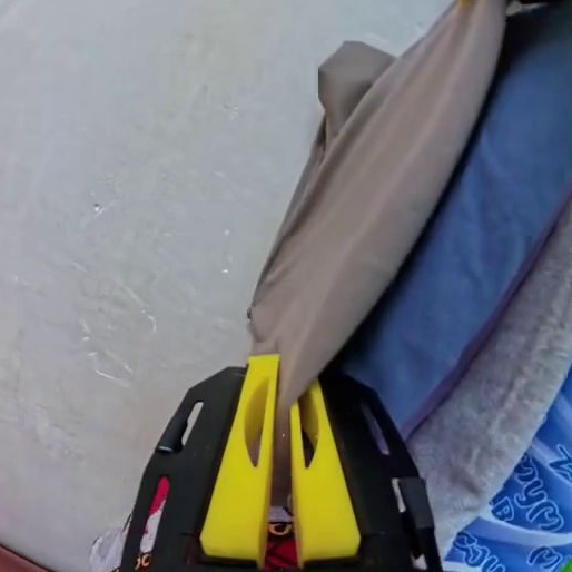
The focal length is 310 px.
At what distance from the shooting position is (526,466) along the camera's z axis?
19.2 centimetres

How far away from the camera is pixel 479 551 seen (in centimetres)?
18.8

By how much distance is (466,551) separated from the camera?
0.197m

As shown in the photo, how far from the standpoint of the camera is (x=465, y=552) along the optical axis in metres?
0.197

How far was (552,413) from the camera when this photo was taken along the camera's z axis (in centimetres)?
19.0
